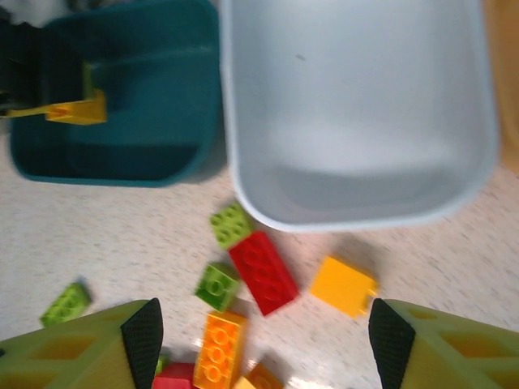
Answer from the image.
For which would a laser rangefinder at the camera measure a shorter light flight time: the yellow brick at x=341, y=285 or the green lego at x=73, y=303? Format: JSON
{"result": "the yellow brick"}
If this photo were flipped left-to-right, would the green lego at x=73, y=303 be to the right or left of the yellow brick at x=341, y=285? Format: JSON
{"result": "right"}
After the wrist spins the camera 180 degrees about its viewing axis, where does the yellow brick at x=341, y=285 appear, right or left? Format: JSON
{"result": "left"}
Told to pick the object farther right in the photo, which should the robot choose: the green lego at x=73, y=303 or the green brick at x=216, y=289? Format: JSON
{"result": "the green brick"}
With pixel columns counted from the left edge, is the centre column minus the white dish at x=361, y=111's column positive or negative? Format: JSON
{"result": "negative"}
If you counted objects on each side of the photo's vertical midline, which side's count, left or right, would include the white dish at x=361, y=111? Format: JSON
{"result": "right"}
